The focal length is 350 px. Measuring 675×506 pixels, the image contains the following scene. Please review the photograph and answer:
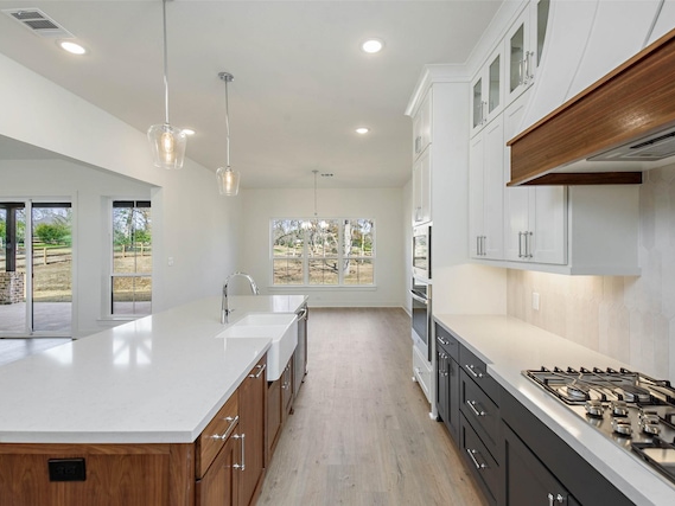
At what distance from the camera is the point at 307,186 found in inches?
329

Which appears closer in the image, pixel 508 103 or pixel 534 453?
pixel 534 453

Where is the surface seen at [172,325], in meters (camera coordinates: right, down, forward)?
(-1.16, 0.51, 2.53)

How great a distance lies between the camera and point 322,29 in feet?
7.68

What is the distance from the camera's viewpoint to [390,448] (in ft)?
8.44

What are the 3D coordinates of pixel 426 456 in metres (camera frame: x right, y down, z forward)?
(0.63, 1.44, 2.46)

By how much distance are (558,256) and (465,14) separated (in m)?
1.63

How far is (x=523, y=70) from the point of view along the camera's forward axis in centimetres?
196

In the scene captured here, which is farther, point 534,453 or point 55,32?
point 55,32

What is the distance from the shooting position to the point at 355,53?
8.62 ft

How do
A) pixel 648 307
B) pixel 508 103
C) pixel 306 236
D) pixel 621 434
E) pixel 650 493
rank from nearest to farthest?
1. pixel 650 493
2. pixel 621 434
3. pixel 648 307
4. pixel 508 103
5. pixel 306 236

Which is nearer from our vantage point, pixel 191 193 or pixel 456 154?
pixel 456 154

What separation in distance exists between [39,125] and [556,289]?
4.27 metres

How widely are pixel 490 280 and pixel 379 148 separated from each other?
2944 mm

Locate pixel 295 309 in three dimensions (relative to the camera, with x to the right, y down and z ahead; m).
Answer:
(-0.36, 0.50, 3.12)

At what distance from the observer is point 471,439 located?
2063 millimetres

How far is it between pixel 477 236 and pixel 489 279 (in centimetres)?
45

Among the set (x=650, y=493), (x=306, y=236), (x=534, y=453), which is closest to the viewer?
(x=650, y=493)

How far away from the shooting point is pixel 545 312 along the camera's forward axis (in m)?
2.32

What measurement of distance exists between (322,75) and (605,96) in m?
2.45

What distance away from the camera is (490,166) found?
244 centimetres

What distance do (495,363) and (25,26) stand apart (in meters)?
3.58

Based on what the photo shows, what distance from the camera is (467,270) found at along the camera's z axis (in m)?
2.87
